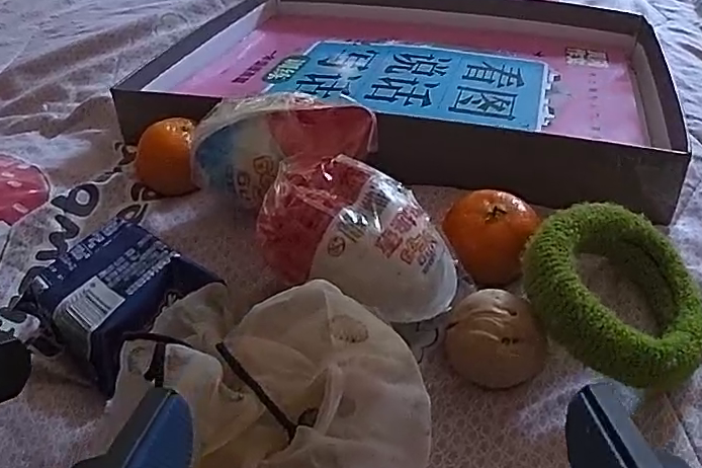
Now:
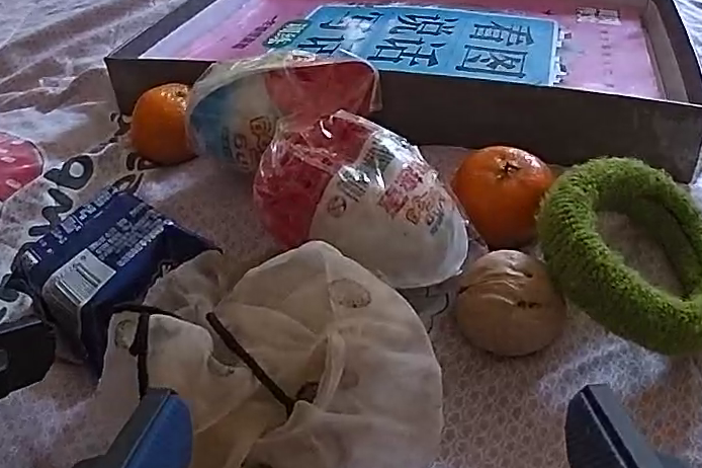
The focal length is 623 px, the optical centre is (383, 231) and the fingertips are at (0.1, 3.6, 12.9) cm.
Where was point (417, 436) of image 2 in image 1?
[407, 459]
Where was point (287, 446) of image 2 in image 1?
[289, 466]
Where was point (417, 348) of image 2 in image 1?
[409, 380]
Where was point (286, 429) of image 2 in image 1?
[289, 451]
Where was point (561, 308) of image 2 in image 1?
[543, 344]
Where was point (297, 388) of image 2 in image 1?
[298, 414]
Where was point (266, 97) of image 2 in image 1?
[269, 138]
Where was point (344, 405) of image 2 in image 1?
[342, 430]
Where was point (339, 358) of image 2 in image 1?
[338, 387]
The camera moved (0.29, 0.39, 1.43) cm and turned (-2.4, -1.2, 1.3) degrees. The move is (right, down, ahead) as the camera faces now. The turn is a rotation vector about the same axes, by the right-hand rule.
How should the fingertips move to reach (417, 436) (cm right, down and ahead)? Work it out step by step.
In image 1: (407, 459)
Lens distortion: small
With the camera's turn undone = (407, 459) rotated by (2.4, 1.2, -1.3) degrees = (424, 429)
Disparity in x = 424 - 417 = 7 px, too small to triangulate
Depth ~ 13.7 cm
Right of the camera ~ 0.8 cm
Down from the camera ~ 4.7 cm
From the fingertips = (right, down, depth) - fingertips = (0.8, 4.7, 13.7) - (0.1, 3.6, 12.9) = (0.7, 1.1, 0.8) cm
Would closing now pinch that exact spot? maybe
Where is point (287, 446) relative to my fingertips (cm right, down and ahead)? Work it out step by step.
In image 1: (289, 466)
Lens distortion: significant, but it mostly cancels in the depth
With the camera's turn undone = (289, 466) rotated by (2.4, 1.2, -1.3) degrees = (309, 438)
Disparity in x = 309 - 287 = 22 px
Pixels from centre = 309 - 383 = -74 px
Depth = (focal length * move right - pixels from centre * move ahead) / disparity = (623 * 0.29 - (-74) * 1.43) / 22 = (180.67 - (-105.82)) / 22 = 286.49 / 22 = 13.0 cm
Right of the camera ~ -2.1 cm
Down from the camera ~ 4.7 cm
From the fingertips = (right, down, depth) - fingertips = (-2.1, 4.7, 13.0) - (0.1, 3.6, 12.9) = (-2.2, 1.1, 0.1) cm
Would closing now pinch that exact spot? maybe
